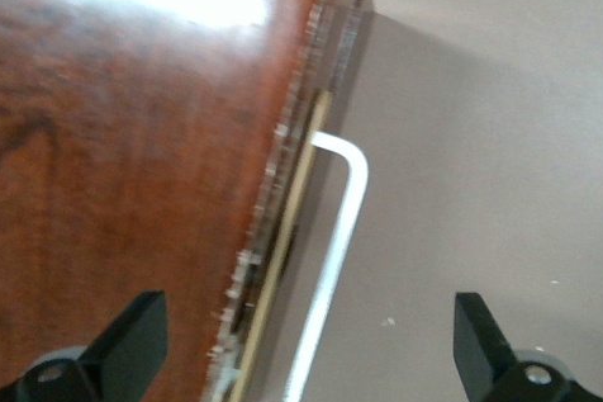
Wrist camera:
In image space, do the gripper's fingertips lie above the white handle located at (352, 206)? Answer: no
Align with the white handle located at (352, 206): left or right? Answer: right
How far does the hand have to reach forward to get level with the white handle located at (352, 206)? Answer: 8.6 cm
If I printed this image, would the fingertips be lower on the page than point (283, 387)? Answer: no
